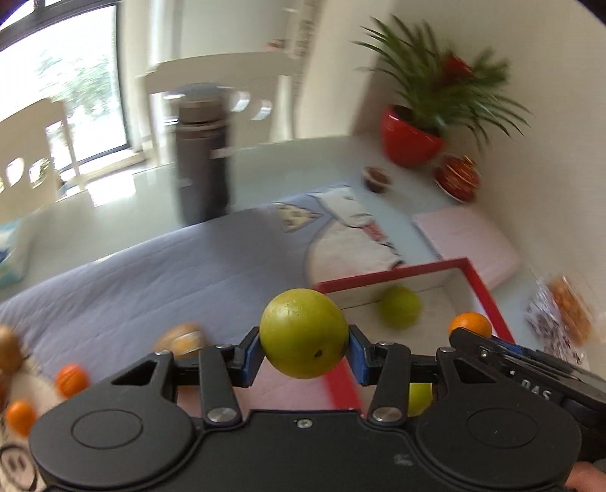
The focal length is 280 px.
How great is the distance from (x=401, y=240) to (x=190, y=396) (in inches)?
15.00

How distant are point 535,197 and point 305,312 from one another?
0.625 meters

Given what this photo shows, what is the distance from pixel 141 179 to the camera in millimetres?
421

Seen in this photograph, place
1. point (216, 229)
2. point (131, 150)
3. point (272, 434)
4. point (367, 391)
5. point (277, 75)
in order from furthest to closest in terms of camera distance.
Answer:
point (131, 150)
point (277, 75)
point (216, 229)
point (367, 391)
point (272, 434)

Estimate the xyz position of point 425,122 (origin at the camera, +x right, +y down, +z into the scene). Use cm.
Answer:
(25.6, -29.9, 50.0)

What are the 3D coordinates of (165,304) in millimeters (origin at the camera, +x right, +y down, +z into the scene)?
(-151, 44, 280)

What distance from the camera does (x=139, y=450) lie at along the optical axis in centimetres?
4.2

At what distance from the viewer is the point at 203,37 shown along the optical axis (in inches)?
25.97

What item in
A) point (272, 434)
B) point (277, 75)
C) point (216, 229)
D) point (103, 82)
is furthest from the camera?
point (103, 82)

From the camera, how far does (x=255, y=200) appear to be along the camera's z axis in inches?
17.03

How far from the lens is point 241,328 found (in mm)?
286

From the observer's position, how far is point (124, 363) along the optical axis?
23.3cm

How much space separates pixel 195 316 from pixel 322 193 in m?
0.249

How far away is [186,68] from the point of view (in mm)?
416

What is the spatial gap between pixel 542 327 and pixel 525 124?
0.415 metres

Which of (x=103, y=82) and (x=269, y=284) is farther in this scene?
(x=103, y=82)

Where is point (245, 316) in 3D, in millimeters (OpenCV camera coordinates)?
(-62, 56, 295)

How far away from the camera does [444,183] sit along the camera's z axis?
54.8cm

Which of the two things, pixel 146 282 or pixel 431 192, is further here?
pixel 431 192

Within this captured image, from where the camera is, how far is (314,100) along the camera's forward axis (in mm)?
693

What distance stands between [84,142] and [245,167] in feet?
5.513

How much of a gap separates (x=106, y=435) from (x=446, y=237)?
52.4 centimetres

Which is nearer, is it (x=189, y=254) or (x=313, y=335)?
(x=313, y=335)
